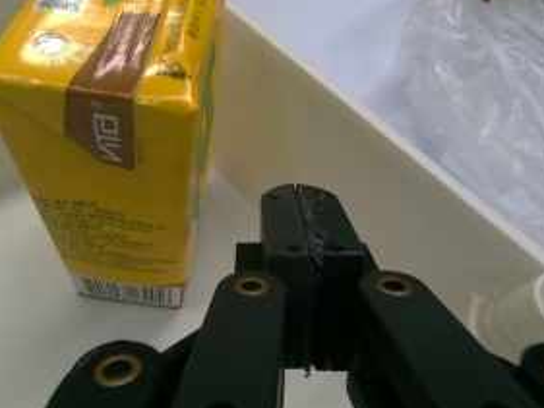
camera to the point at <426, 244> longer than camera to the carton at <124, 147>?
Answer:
Yes
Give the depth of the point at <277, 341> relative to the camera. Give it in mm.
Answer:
The camera is 61 mm from the point at <277, 341>.
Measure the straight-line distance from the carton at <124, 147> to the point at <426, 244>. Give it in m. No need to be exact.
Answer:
Around 0.10 m.
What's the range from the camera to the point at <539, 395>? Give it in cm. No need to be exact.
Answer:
The depth is 6 cm.
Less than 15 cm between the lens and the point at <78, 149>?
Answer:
Yes
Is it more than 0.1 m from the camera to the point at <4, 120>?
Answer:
No
